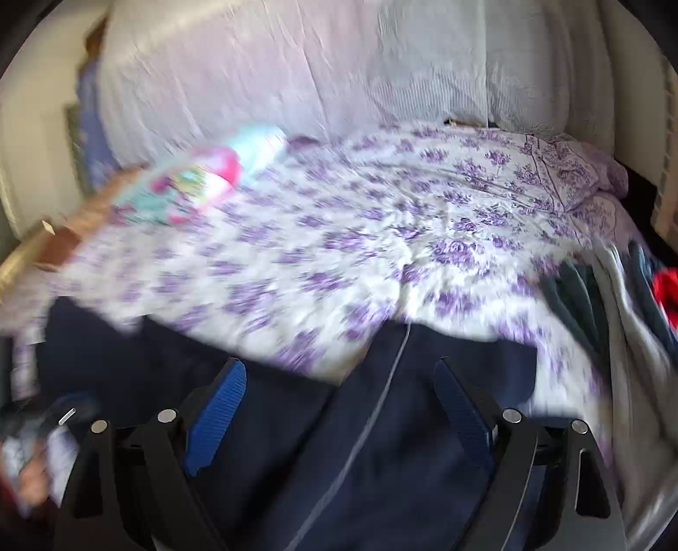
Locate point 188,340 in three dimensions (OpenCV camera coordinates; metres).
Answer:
(-0.157, 0.065, 0.242)

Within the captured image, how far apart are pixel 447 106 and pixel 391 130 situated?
0.520 ft

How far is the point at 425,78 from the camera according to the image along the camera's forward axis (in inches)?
19.47

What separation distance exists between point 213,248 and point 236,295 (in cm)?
13.9

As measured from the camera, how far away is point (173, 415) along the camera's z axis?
65 mm

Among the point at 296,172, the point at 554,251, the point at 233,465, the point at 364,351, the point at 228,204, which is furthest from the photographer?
the point at 296,172

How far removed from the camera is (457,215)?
0.423 metres

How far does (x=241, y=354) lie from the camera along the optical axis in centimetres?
24.7

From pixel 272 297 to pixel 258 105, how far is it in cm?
68.8

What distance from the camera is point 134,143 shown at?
2.557 ft

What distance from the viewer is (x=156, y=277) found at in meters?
0.357

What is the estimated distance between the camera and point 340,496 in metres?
0.132

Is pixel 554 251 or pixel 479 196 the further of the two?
pixel 479 196

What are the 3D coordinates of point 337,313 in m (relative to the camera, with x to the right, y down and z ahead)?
(-0.002, 0.039, 0.276)

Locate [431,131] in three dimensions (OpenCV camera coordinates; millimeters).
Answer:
(218, -348, 549)

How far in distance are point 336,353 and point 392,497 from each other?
0.450ft

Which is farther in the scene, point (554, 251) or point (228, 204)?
point (228, 204)

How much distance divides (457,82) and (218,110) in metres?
0.721

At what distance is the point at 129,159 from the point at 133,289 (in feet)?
3.141

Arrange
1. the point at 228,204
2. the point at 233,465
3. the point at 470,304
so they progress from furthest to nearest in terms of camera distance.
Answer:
the point at 228,204, the point at 470,304, the point at 233,465

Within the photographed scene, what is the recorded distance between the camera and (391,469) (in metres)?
0.145

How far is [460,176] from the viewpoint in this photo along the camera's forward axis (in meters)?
0.505
